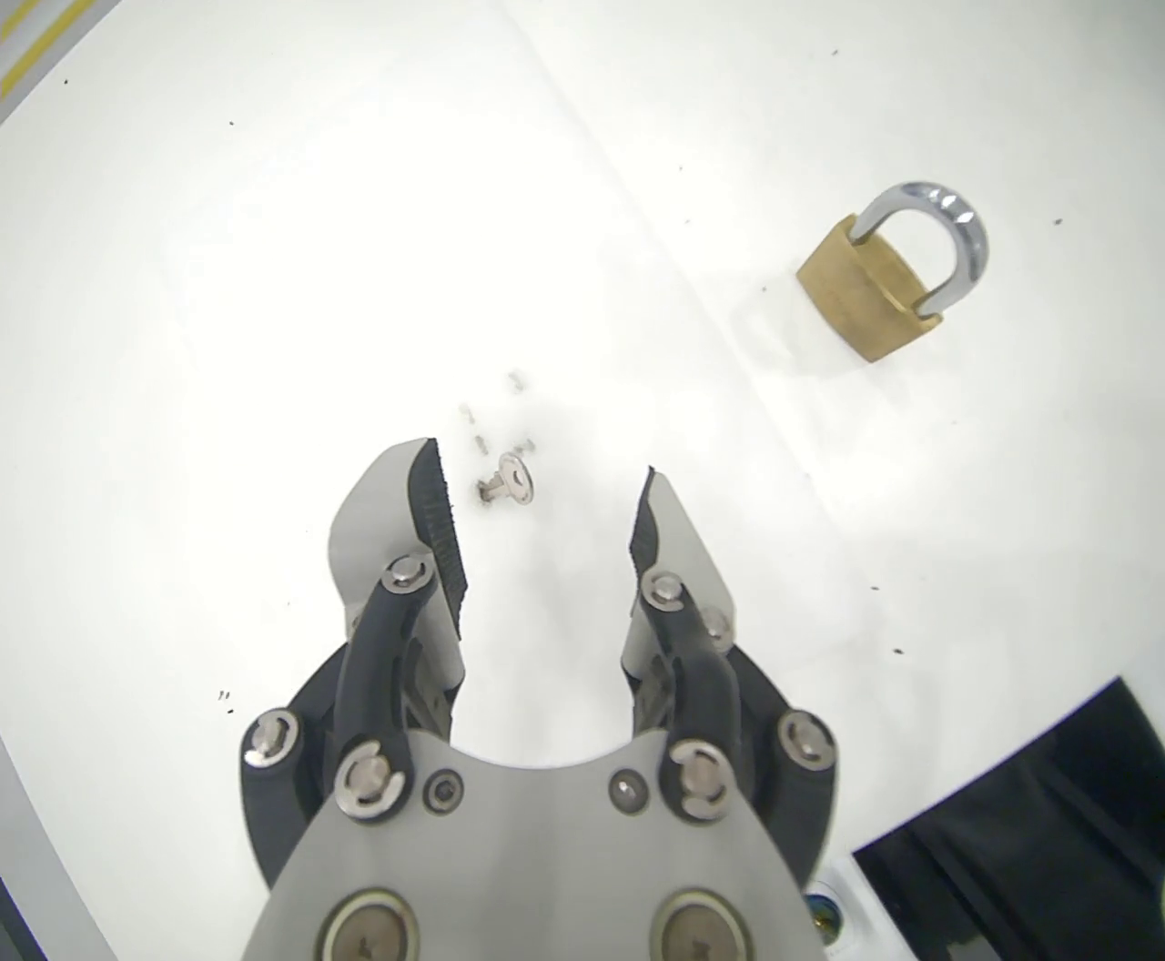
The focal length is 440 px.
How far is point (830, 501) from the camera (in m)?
0.161
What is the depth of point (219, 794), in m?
0.185
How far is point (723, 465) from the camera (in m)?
0.164
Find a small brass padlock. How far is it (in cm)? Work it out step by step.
Position in the image: (856, 278)
Edges: (850, 215), (943, 309)
Span in the image = √((943 − 850)² + (309 − 215)²) = 132 px
Real span ≈ 4.0 cm
Depth = focal length × real span / span in the image = 440 × 4.0 / 132 = 13.3 cm
